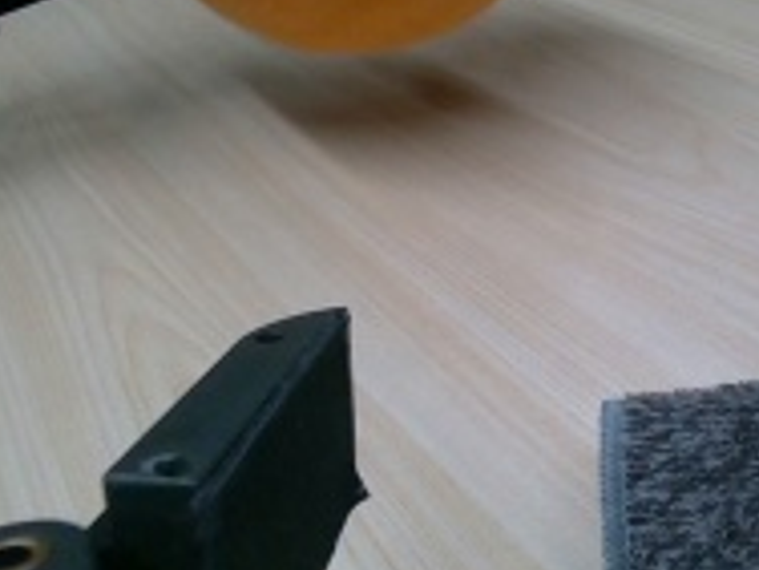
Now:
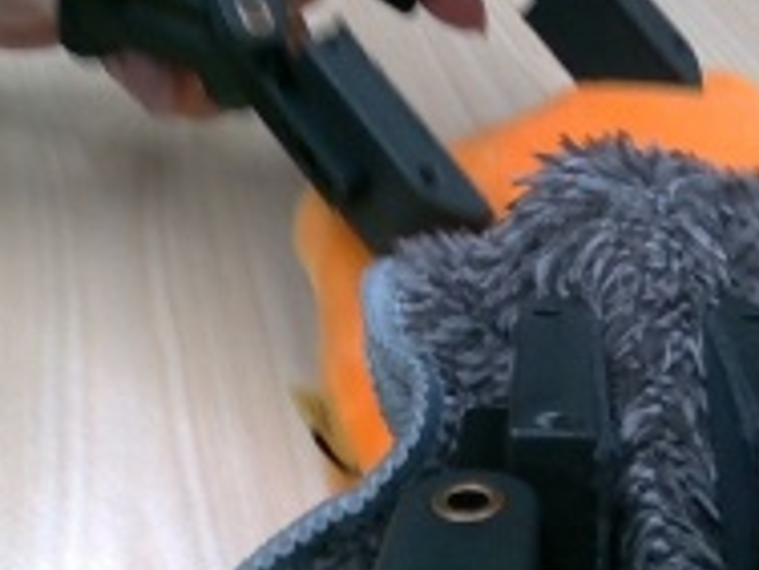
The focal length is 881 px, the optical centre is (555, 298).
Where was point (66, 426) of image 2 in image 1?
[37, 239]
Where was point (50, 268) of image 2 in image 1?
[0, 190]
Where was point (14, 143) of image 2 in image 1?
out of view
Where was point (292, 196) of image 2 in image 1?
[149, 111]
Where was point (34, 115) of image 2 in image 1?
out of view
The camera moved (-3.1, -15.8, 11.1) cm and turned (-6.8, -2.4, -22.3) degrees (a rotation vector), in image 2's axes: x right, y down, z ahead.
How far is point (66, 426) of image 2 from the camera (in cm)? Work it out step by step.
In image 1: (37, 239)
Lens distortion: small
Without the rotation = (37, 239) rotated by (6.8, 2.4, 22.3) degrees = (152, -50)
Parallax in y = -50 − 426 = -476 px
Pixels from centre = -50 − 298 = -348 px
Depth = (focal length × move down − pixels from centre × move ahead) ÷ parallax = (881 × (-15.8) − (-348) × 11.1) ÷ (-476) = (-13919.8 − (-3862.8)) ÷ (-476) = -10057 ÷ (-476) = 21.1 cm
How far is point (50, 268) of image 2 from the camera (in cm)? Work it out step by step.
In image 1: (0, 190)
Lens distortion: small
Without the rotation = (0, 190) rotated by (6.8, 2.4, 22.3) degrees = (134, -112)
Parallax in y = -112 − 268 = -380 px
Pixels from centre = -112 − 298 = -410 px
Depth = (focal length × move down − pixels from centre × move ahead) ÷ parallax = (881 × (-15.8) − (-410) × 11.1) ÷ (-380) = (-13919.8 − (-4551)) ÷ (-380) = -9368.8 ÷ (-380) = 24.7 cm
